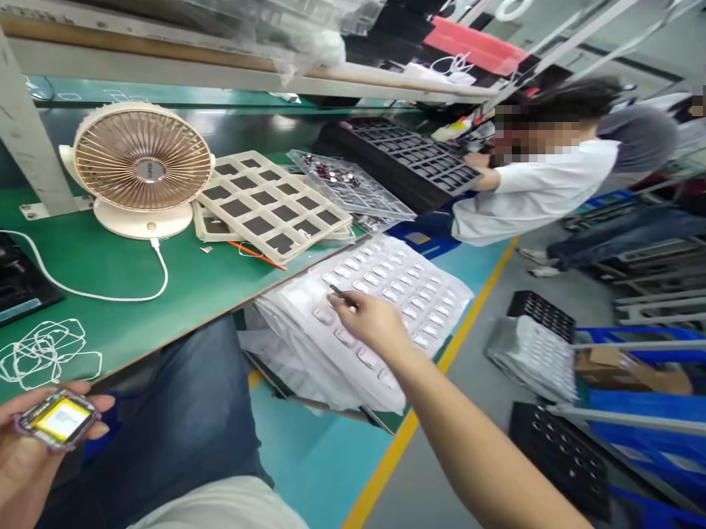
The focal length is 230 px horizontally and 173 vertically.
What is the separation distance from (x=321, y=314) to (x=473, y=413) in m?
0.24

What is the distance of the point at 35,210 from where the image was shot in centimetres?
16.5

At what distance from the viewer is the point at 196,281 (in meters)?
0.29

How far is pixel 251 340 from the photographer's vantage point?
0.87 m

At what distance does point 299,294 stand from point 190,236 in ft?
0.90

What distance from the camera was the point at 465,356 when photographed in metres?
1.93

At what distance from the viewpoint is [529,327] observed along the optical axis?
230.2 cm

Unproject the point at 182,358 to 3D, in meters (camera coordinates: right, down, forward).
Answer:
(-0.282, 0.239, 0.353)

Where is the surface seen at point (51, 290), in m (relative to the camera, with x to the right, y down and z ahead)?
(-0.318, 0.044, 0.145)

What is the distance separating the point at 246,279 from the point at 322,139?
28.61 inches

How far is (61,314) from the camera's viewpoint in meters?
0.15

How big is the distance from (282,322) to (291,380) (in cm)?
58.3

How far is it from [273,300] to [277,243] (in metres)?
0.18

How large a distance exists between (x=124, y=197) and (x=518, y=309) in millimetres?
2853

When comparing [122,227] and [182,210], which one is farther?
[182,210]

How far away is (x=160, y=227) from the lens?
274 millimetres

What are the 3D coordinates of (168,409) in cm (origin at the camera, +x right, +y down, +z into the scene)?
(-27.2, 32.3, 30.4)

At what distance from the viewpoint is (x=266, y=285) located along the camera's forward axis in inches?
14.21

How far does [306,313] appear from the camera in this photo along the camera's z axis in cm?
48.7
